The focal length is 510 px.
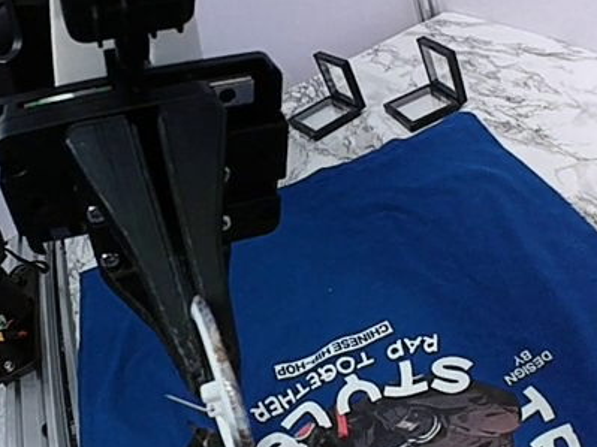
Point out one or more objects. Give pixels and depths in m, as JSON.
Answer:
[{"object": "badge", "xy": [223, 404], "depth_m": 0.099}]

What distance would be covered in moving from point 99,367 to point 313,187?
0.280m

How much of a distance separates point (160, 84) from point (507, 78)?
54.3 cm

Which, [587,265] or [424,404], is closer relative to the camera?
[424,404]

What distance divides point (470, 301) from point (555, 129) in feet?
0.783

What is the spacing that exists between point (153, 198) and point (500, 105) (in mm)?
514

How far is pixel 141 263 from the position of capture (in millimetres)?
120

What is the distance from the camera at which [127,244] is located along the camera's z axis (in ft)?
0.405

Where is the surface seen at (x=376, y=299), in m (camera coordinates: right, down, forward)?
(0.061, 0.060, 0.398)

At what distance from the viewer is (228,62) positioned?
0.166m

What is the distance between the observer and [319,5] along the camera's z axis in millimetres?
752

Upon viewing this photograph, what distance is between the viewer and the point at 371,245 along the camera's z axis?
44.4cm

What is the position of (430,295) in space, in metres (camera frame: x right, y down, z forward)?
(0.101, 0.056, 0.384)

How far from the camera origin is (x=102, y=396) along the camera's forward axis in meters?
0.398

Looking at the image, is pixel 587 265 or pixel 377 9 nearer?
pixel 587 265

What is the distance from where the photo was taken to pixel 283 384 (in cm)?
36.2

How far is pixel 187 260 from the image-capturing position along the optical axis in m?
0.125

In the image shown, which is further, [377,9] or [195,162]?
[377,9]
